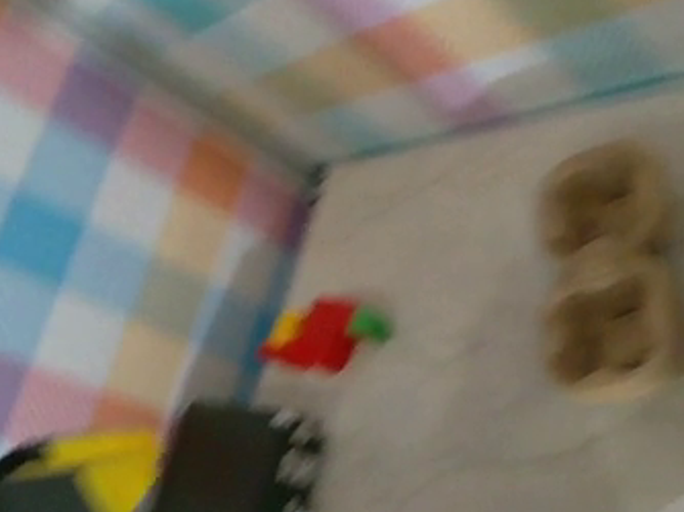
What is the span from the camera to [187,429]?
931 millimetres

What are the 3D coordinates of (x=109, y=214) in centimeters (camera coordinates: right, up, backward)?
(-27.3, 4.9, -94.3)

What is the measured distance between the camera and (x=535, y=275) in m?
0.744

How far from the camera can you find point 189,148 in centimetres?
102.4

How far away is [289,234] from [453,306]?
0.381 meters

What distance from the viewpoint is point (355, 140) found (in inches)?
40.61

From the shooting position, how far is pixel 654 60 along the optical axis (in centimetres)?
73.4

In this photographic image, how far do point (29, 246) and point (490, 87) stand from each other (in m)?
0.523

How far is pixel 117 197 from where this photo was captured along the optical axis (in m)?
0.951

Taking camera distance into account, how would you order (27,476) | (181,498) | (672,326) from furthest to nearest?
(181,498), (672,326), (27,476)

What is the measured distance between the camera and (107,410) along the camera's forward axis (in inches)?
36.30

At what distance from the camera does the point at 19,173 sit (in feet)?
2.869

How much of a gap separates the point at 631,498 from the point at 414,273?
349mm

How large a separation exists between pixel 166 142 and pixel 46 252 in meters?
0.211

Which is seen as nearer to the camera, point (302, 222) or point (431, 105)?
point (431, 105)

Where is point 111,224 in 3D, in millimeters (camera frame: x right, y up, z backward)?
(-271, 37, -944)

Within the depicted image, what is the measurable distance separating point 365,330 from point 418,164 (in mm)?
218

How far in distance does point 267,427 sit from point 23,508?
0.470 meters

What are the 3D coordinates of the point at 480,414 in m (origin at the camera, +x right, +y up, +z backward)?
(0.124, -0.143, -0.720)

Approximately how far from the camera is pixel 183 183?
1.015 m

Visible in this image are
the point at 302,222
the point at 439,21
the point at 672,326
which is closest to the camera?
the point at 672,326

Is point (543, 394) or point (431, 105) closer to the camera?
point (543, 394)

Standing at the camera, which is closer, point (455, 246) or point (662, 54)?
point (662, 54)
